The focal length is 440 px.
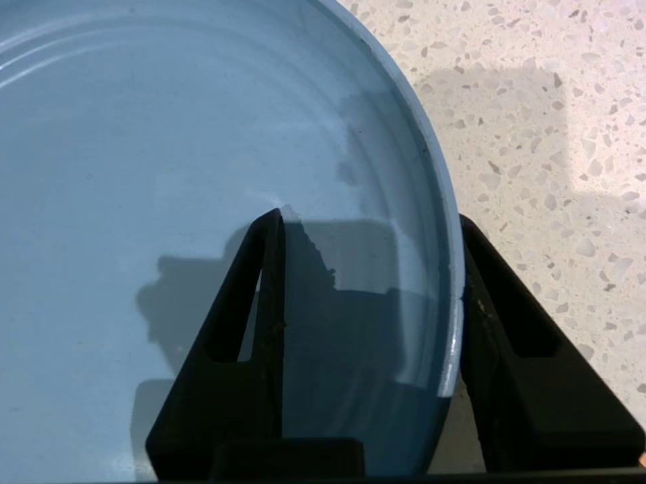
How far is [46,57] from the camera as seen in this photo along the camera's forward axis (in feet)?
0.506

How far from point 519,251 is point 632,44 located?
7.0 centimetres

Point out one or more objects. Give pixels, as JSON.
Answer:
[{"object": "plate", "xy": [102, 202]}]

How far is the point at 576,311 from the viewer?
4.53 inches

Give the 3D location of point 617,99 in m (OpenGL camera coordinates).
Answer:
(0.084, 0.041, -0.122)

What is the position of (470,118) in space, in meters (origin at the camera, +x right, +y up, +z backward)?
(0.044, 0.036, -0.128)

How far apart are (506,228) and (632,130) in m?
0.045

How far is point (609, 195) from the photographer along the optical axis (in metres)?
0.119

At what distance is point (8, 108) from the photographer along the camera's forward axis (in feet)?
0.504

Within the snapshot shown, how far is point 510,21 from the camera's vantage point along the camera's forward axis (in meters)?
0.130

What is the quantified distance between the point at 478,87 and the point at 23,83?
0.505 ft

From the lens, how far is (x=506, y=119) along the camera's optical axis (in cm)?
12.6

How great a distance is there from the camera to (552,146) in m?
0.123

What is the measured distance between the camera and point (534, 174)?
0.402ft
